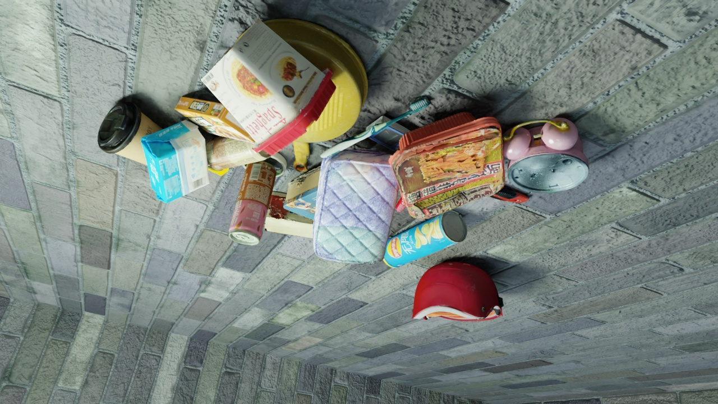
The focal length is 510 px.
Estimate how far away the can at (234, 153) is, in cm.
88.6
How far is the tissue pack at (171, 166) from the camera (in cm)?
86.6
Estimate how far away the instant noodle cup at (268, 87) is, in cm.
62.8
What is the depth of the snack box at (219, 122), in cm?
79.4
